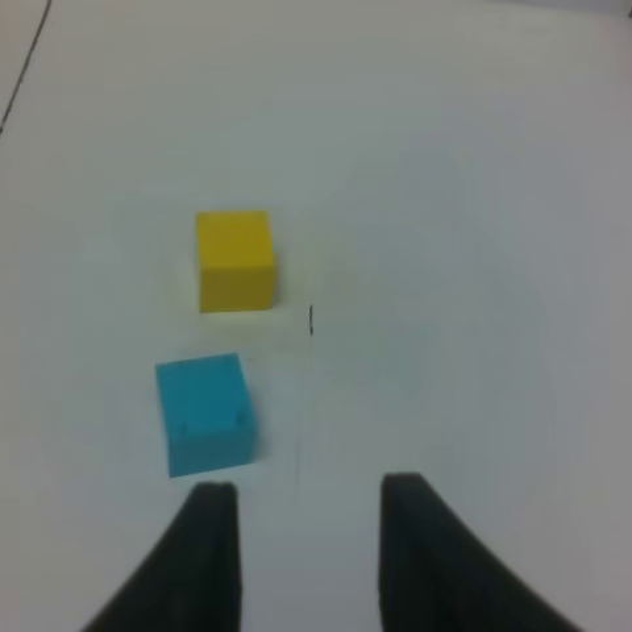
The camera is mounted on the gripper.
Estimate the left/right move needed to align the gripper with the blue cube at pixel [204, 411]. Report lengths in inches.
Roughly 1.1in to the left for the blue cube at pixel [204, 411].

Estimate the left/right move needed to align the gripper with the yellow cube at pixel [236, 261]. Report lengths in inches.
Roughly 0.5in to the left for the yellow cube at pixel [236, 261].

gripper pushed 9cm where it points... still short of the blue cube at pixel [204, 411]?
yep

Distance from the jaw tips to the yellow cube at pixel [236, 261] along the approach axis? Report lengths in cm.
30.0cm ahead.

